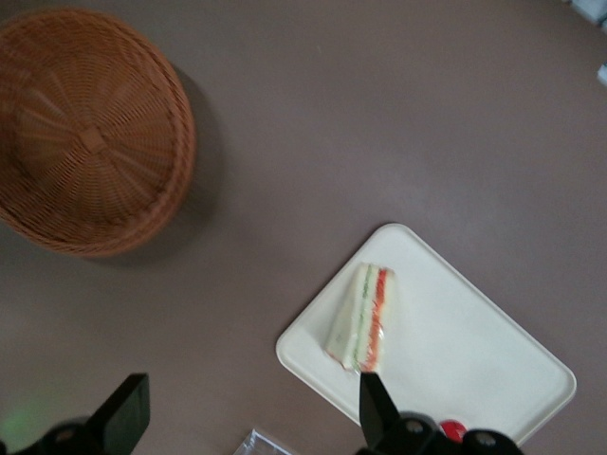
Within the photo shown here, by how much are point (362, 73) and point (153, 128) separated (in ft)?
0.913

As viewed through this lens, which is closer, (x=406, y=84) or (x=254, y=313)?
(x=406, y=84)

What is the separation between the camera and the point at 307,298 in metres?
0.520

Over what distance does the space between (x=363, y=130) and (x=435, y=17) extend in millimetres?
161

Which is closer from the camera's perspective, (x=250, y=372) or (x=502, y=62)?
(x=502, y=62)

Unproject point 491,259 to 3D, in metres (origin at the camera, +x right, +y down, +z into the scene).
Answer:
(0.253, 0.037, 0.498)

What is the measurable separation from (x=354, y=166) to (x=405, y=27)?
18.1cm

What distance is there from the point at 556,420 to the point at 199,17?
742 mm

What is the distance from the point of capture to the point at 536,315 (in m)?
0.508

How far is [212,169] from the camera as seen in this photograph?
0.494 m

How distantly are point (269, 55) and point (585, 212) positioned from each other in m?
0.462

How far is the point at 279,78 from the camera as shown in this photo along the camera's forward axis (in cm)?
47.3

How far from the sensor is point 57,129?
479mm

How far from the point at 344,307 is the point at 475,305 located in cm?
18.3

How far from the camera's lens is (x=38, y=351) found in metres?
0.550

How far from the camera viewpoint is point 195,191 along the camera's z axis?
50.0 centimetres

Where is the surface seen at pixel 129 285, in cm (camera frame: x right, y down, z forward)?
(-25.4, 7.7, 52.7)

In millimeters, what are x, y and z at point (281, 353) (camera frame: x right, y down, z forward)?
(-36, 174, 527)

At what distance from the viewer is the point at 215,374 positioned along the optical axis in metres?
0.545

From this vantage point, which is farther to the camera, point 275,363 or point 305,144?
point 275,363

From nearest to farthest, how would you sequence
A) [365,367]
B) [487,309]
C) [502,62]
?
[365,367] < [502,62] < [487,309]

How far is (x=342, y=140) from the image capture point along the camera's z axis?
0.482 metres

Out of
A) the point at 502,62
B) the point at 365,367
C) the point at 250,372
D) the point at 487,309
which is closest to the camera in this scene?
the point at 365,367
